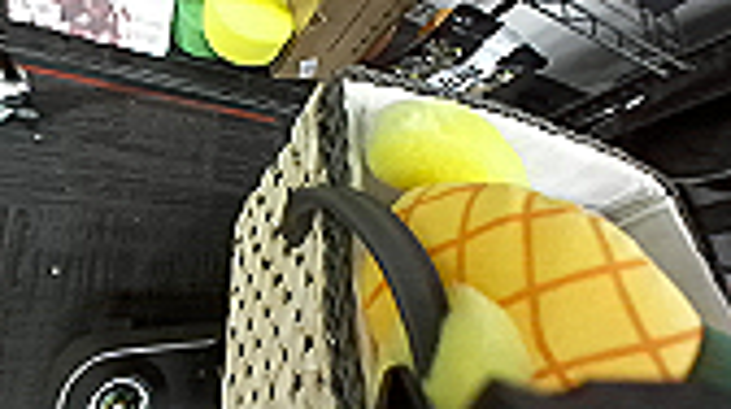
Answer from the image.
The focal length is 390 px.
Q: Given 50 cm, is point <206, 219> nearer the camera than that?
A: no
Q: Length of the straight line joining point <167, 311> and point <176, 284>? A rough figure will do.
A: 5 cm
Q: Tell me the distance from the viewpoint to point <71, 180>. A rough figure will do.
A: 67 cm
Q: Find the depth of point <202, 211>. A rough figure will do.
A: 78 cm
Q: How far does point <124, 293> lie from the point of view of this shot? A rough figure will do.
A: 68 cm
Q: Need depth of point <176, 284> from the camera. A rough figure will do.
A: 72 cm
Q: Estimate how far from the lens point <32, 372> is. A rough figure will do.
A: 60 cm
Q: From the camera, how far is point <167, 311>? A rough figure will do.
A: 71 cm
